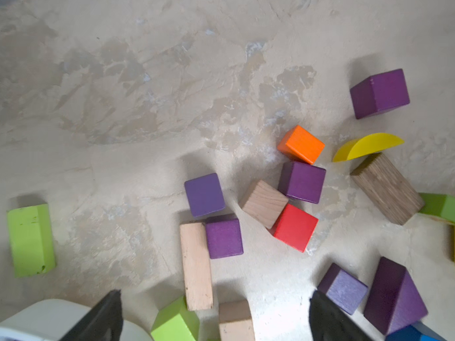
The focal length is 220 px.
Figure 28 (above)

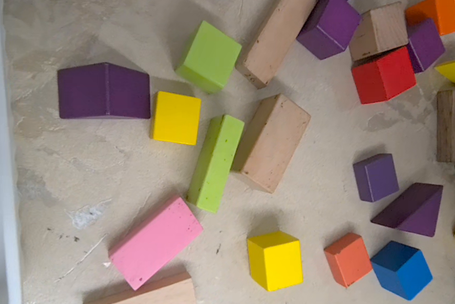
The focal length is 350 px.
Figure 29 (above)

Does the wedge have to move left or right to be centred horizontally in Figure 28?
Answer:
Left.
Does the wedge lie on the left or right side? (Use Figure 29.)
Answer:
Left.
